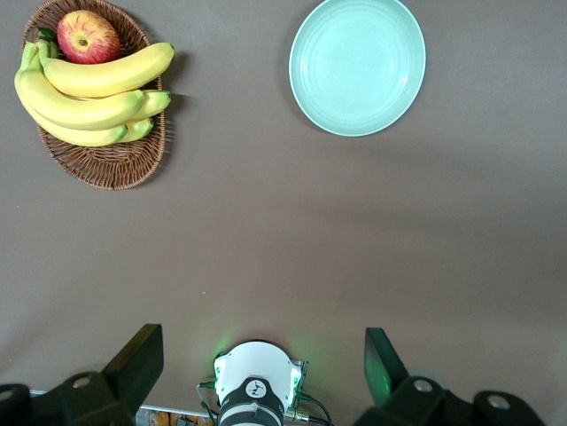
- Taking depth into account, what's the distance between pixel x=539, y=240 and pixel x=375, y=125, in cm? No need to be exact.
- 38 cm
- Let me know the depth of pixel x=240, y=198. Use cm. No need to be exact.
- 61 cm
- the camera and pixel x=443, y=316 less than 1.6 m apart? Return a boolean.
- true
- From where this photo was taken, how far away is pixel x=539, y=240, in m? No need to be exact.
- 0.62 m
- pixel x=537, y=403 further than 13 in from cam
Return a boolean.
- true
